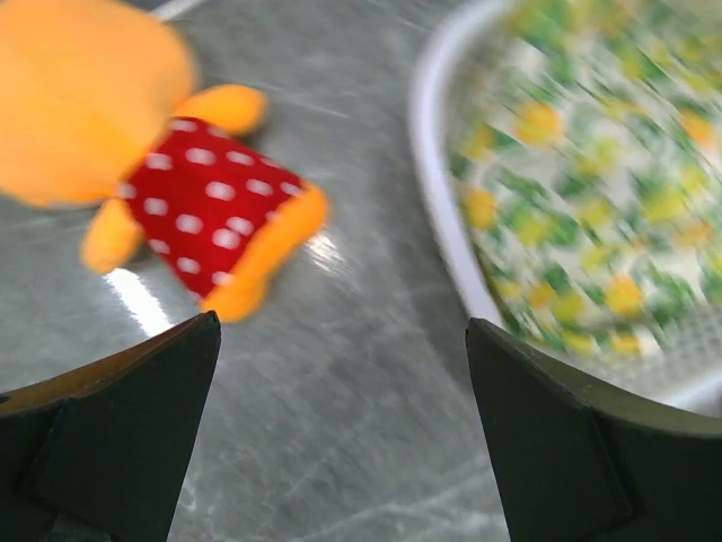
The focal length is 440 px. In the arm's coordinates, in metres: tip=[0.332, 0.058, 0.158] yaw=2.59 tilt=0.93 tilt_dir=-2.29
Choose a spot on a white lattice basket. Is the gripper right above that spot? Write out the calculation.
White lattice basket: pixel (440, 226)
Going straight down, the gripper lands at: (303, 307)
Gap right in the picture ≈ 0.058 m
Gap up in the picture ≈ 0.044 m
Picture right, in the arm's axes = (cos(yaw), sin(yaw)) = (cos(2.59), sin(2.59)) = (-0.852, 0.524)
Picture up, in the arm's axes = (-sin(yaw), cos(yaw)) = (-0.524, -0.852)
Move = gap right × picture right + gap up × picture up = 0.058 × (-0.852, 0.524) + 0.044 × (-0.524, -0.852) = (-0.072, -0.007) m
New position = tip + move = (0.332, 0.058) + (-0.072, -0.007) = (0.260, 0.051) m
Distance to move = √((-0.072)² + (-0.007)²) = 0.072 m
Lined up (within 0.02 m)? 0.072 ≥ 0.02, so no
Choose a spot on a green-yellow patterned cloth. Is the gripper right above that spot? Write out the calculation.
Green-yellow patterned cloth: pixel (587, 158)
Going straight down, the gripper lands at: (303, 307)
Gap right in the picture ≈ 0.136 m
Gap up in the picture ≈ 0.081 m
Picture right, in the arm's axes = (cos(yaw), sin(yaw)) = (cos(2.59), sin(2.59)) = (-0.852, 0.524)
Picture up, in the arm's axes = (-sin(yaw), cos(yaw)) = (-0.524, -0.852)
Move = gap right × picture right + gap up × picture up = 0.136 × (-0.852, 0.524) + 0.081 × (-0.524, -0.852) = (-0.158, 0.002) m
New position = tip + move = (0.332, 0.058) + (-0.158, 0.002) = (0.174, 0.060) m
Distance to move = √((-0.158)² + 0.002²) = 0.158 m
Lined up (within 0.02 m)? 0.158 ≥ 0.02, so no
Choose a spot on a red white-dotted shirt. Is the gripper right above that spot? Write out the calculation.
Red white-dotted shirt: pixel (170, 169)
Going straight down, the gripper lands at: (303, 307)
Gap right in the picture ≈ -0.070 m
Gap up in the picture ≈ 0.067 m
Picture right, in the arm's axes = (cos(yaw), sin(yaw)) = (cos(2.59), sin(2.59)) = (-0.852, 0.524)
Picture up, in the arm's axes = (-sin(yaw), cos(yaw)) = (-0.524, -0.852)
Move = gap right × picture right + gap up × picture up = -0.070 × (-0.852, 0.524) + 0.067 × (-0.524, -0.852) = (0.025, -0.094) m
New position = tip + move = (0.332, 0.058) + (0.025, -0.094) = (0.357, -0.036) m
Distance to move = √(0.025² + (-0.094)²) = 0.097 m
Lined up (within 0.02 m)? 0.097 ≥ 0.02, so no
